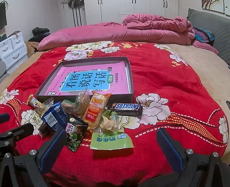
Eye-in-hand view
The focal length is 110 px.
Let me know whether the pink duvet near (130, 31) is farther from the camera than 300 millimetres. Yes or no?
Yes.
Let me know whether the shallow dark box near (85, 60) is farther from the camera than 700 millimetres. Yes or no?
No.
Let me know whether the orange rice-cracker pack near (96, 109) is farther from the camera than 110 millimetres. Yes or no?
Yes.
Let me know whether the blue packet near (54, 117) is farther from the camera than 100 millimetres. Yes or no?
Yes.
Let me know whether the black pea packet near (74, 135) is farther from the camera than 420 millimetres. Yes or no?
No.
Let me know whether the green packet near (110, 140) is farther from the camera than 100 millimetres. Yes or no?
Yes.
